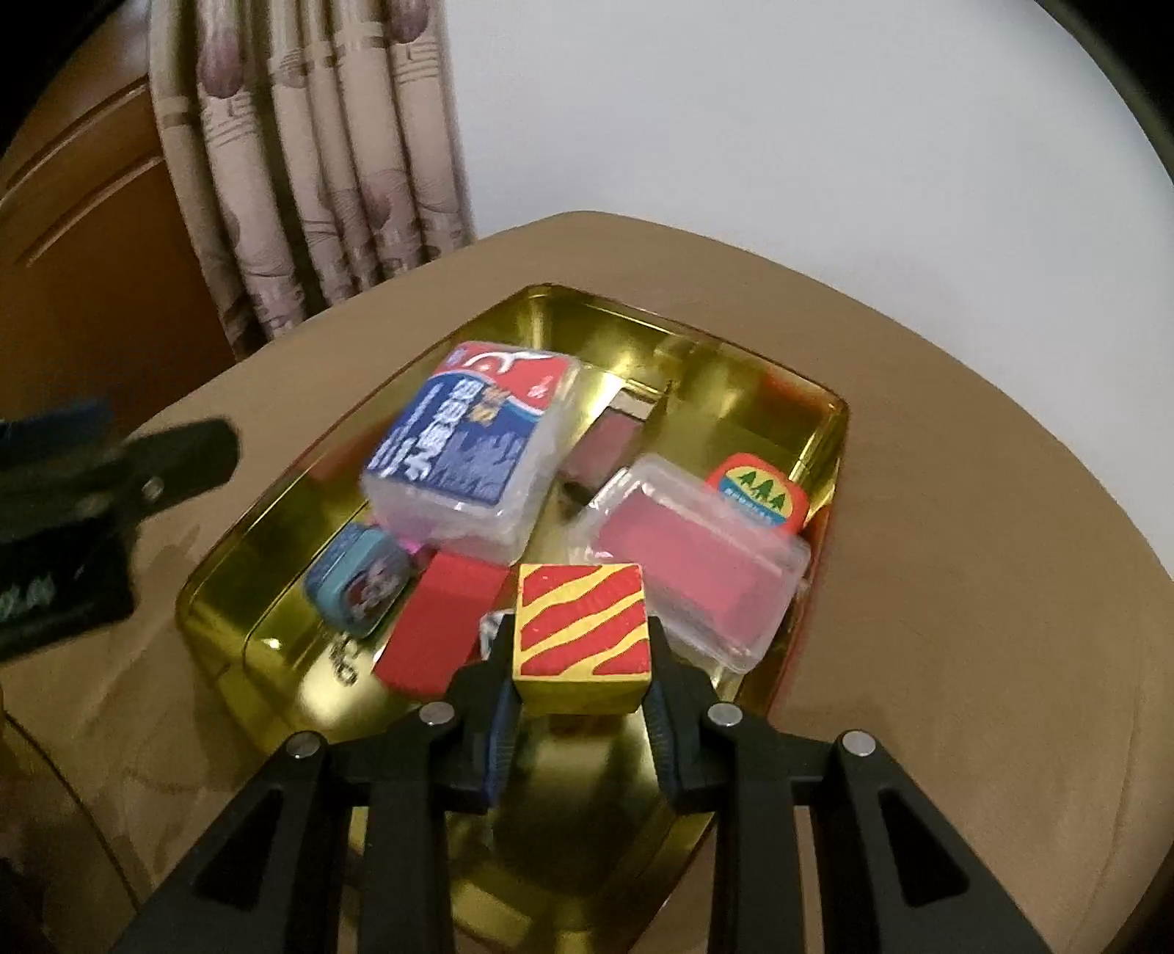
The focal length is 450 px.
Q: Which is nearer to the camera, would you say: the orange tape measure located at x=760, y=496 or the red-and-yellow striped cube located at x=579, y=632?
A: The red-and-yellow striped cube
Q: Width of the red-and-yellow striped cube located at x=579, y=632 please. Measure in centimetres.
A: 3.2 cm
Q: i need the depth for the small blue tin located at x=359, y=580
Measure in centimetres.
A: 13.8 cm
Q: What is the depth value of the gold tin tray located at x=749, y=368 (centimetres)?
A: 20.1 cm
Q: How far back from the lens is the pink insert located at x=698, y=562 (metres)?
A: 0.148 m
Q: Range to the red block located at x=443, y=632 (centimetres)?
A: 14.0 cm
